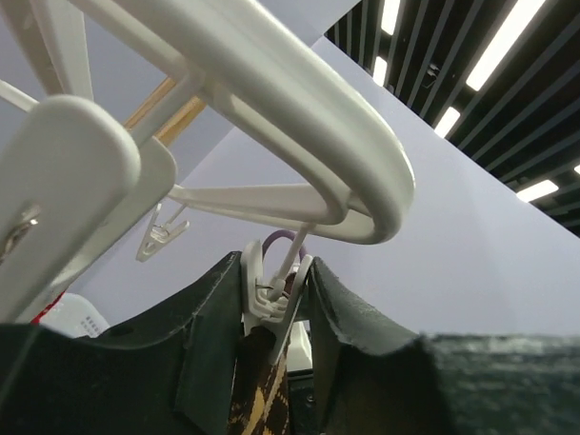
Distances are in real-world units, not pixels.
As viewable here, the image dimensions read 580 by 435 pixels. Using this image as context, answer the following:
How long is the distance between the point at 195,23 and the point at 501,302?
3.003ft

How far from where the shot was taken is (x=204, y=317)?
86 millimetres

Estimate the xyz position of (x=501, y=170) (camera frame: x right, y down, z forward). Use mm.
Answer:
(1709, -377, 3017)

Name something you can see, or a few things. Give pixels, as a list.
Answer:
- clip [269,302]

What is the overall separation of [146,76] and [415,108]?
10.014 ft

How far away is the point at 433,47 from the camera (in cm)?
251.4

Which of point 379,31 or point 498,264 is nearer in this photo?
point 498,264

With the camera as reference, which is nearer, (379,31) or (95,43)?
(95,43)

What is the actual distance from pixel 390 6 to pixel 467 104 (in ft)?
2.912

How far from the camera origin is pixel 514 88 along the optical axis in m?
2.265

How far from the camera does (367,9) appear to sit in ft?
8.960

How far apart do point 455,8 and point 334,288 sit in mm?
2555

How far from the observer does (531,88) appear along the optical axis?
7.183 ft

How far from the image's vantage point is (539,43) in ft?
6.309

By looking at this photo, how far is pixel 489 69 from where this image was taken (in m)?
2.279

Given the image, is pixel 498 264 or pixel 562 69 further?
pixel 562 69

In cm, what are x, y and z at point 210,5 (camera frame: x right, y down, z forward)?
(-1.6, -4.2, 7.3)

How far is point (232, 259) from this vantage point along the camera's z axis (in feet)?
0.422
